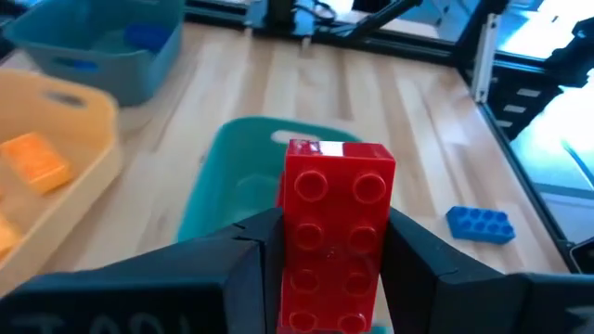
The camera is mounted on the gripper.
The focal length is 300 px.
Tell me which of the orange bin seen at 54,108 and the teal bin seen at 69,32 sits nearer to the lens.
It's the orange bin.
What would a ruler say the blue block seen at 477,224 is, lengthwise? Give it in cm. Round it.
I'd put the blue block seen at 477,224 at 7 cm.
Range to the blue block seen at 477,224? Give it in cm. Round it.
Somewhere near 33 cm.
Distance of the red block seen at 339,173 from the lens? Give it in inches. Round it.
Roughly 3 in from the viewpoint.
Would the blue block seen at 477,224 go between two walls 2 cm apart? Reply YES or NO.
NO
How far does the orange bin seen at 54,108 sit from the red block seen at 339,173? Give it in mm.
I'd say 343 mm.
